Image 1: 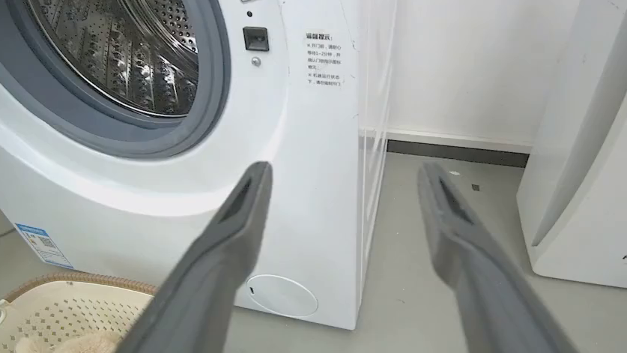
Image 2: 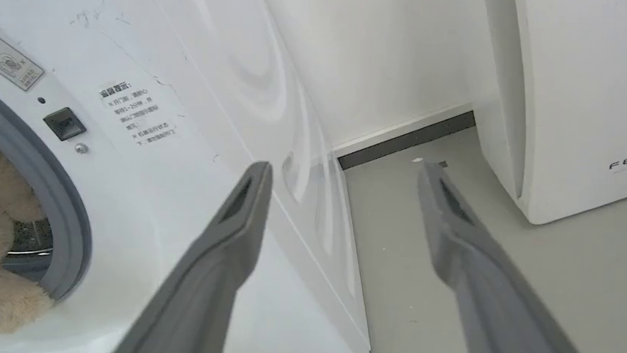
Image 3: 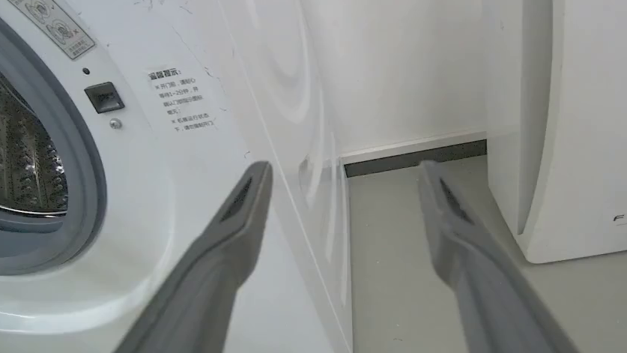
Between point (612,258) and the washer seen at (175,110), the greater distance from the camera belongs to point (612,258).
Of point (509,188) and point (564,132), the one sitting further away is point (509,188).
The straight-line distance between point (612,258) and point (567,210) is 160 millimeters.
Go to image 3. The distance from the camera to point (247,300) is 391 millimeters.
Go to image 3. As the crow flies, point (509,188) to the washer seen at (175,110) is 537 millimeters.
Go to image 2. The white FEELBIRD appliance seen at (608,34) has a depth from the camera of 372 millimeters.
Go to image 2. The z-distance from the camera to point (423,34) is 718 millimeters.
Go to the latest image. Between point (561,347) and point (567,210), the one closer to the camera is point (561,347).
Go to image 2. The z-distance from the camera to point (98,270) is 386 millimeters.
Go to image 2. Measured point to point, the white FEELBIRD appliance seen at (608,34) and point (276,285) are 449 millimeters apart.
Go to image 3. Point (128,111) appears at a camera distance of 291 millimeters.
